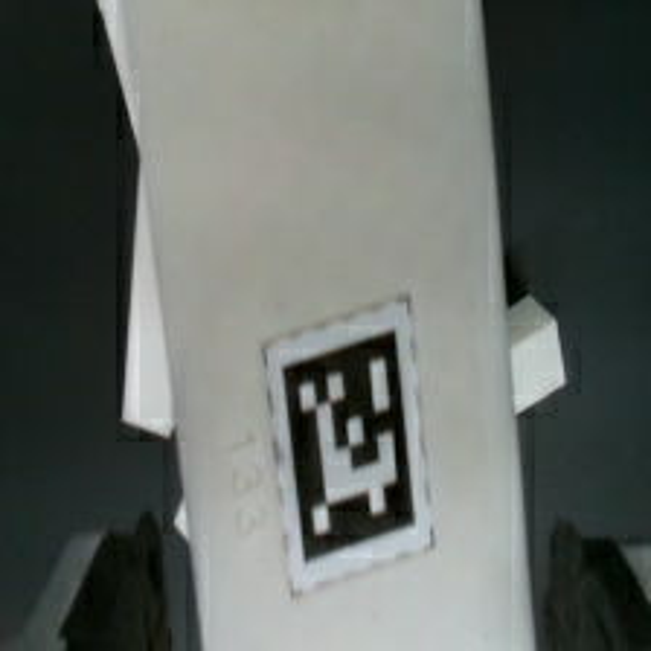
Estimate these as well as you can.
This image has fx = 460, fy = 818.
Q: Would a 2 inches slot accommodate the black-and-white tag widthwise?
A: yes
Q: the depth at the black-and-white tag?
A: It's roughly 3.1 inches from the lens.
